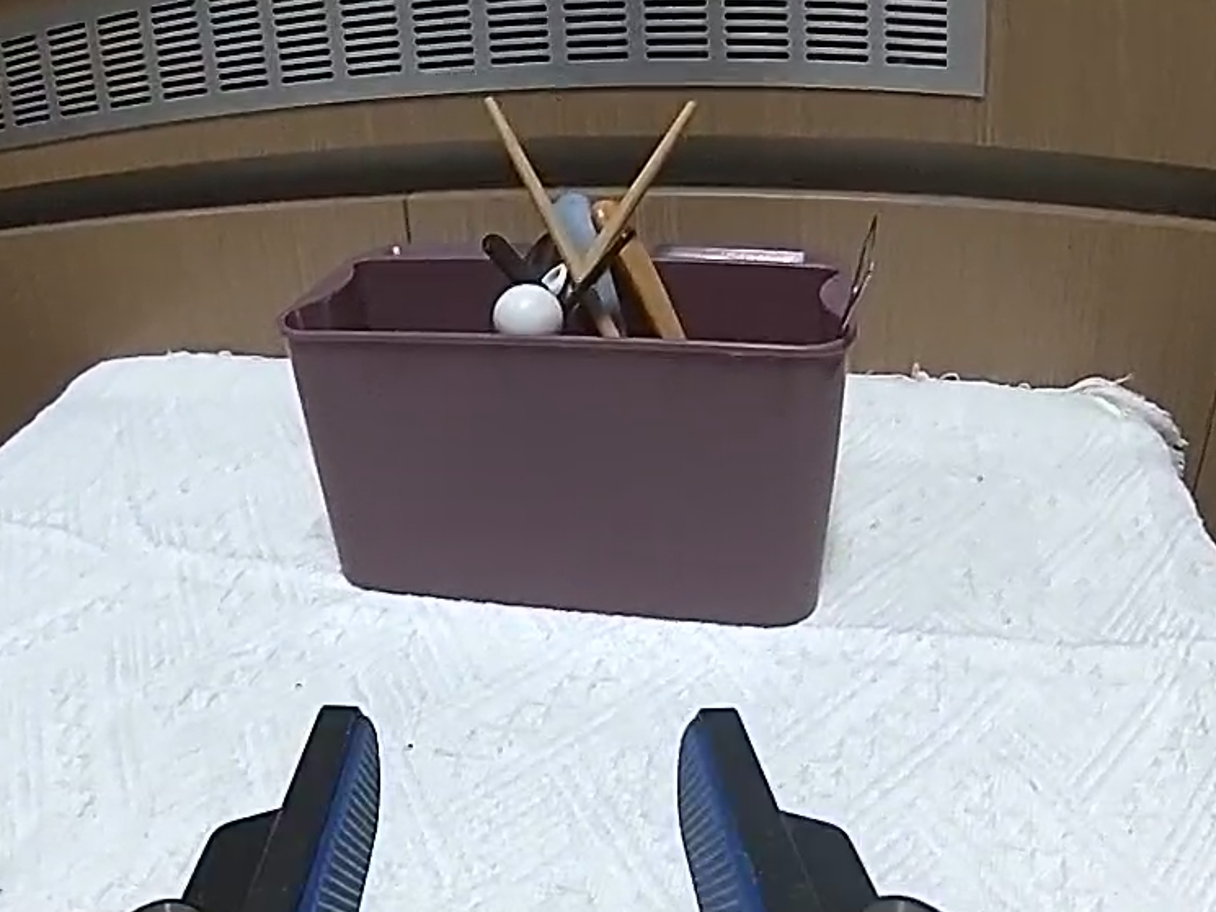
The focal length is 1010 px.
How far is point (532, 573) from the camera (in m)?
0.352
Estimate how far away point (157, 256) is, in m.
0.563
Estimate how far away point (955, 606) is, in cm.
33.6
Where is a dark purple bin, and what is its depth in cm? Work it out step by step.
Location: (532, 470)
Endpoints: (306, 422), (838, 444)
Apparent size = sqrt((838 - 306)^2 + (444 - 422)^2) = 532 px
Real size ≈ 17.9 cm
Depth = focal length * real size / apparent size = 1010 * 17.9 / 532 = 34.0 cm
